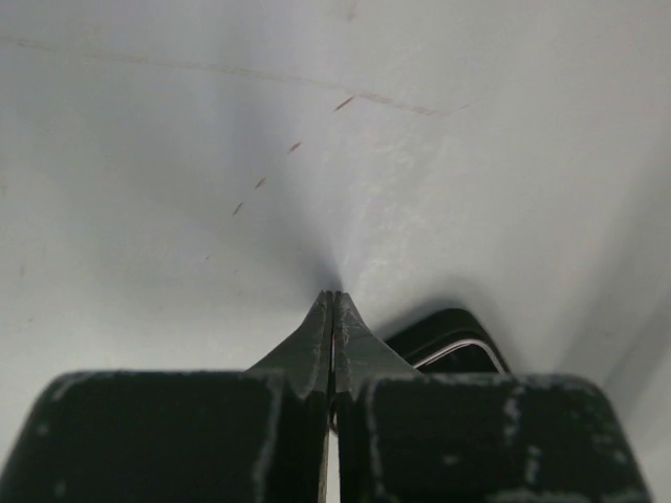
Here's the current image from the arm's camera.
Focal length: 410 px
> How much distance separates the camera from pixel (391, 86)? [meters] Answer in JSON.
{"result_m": 0.122}
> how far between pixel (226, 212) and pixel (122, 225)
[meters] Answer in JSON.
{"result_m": 0.032}
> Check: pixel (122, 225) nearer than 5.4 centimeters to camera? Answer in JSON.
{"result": false}
